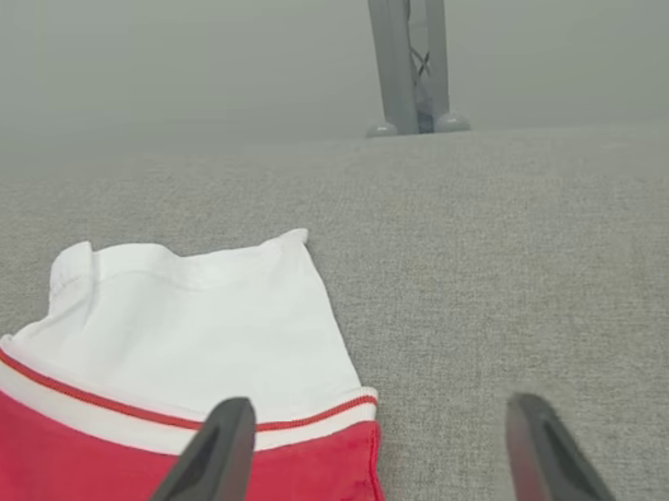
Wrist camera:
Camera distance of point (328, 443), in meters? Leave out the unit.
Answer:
0.185
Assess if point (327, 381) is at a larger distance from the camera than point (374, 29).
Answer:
no
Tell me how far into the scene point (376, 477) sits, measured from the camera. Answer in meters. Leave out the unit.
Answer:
0.171
